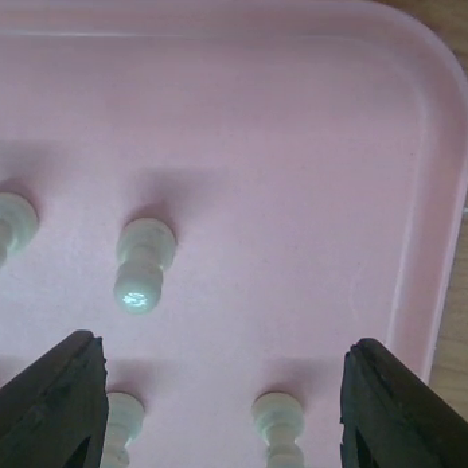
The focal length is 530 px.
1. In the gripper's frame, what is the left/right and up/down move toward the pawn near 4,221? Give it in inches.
left: 2.2 inches and up: 0.2 inches
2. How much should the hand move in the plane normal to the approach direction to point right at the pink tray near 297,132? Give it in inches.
right: 0.7 inches and up: 0.9 inches
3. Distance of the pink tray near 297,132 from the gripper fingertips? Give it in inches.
2.5 inches
